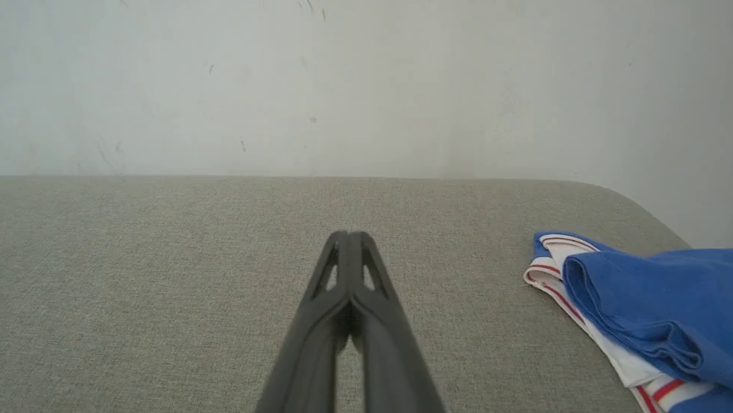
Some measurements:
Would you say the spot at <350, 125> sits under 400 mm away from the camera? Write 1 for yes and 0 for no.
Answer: 0
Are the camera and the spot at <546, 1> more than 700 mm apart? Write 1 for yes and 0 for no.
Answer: 0
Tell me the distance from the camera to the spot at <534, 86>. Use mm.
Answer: The photo places the spot at <534, 86> at a depth of 553 mm.
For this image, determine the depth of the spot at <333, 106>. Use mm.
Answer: From where the picture was taken, the spot at <333, 106> is about 578 mm away.
